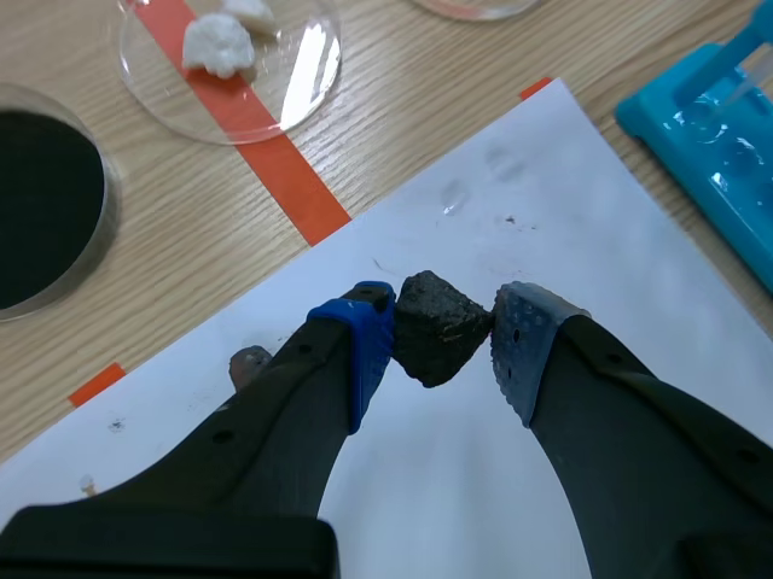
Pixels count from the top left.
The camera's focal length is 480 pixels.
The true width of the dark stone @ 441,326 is 2.7 centimeters.
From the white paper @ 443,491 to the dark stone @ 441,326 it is 7.1 centimeters.
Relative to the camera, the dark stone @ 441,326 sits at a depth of 13.9 centimeters.
